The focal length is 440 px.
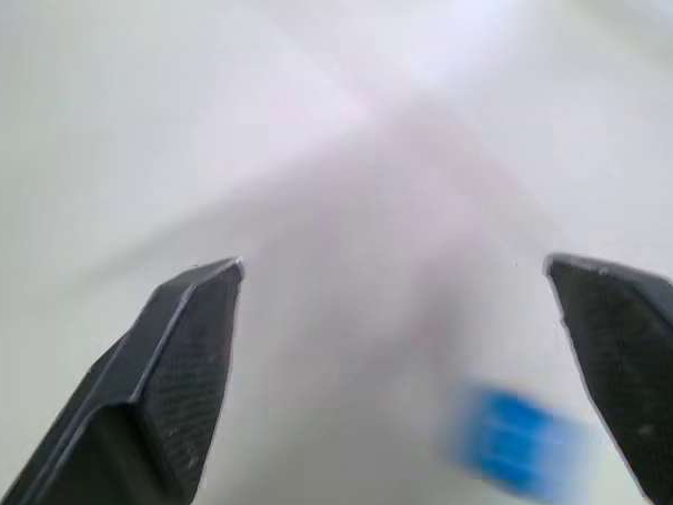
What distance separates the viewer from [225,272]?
9.1 cm

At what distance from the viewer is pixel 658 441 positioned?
0.07 metres

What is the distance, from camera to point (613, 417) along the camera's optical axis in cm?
7.7

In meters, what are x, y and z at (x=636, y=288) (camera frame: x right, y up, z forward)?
(0.050, -0.006, 0.072)

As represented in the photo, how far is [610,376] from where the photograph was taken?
0.255ft

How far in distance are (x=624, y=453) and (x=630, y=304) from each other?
0.088ft

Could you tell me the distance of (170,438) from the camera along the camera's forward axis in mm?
63

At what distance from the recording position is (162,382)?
0.06m

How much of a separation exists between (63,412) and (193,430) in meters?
0.02

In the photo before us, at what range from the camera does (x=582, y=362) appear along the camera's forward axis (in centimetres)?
8.8

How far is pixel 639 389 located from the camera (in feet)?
0.23

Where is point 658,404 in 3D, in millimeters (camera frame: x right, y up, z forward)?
(49, -23, 66)

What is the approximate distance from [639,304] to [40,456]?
0.290 ft

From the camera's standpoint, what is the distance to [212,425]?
80mm

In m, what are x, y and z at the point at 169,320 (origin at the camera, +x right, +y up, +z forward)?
(-0.026, -0.010, 0.067)
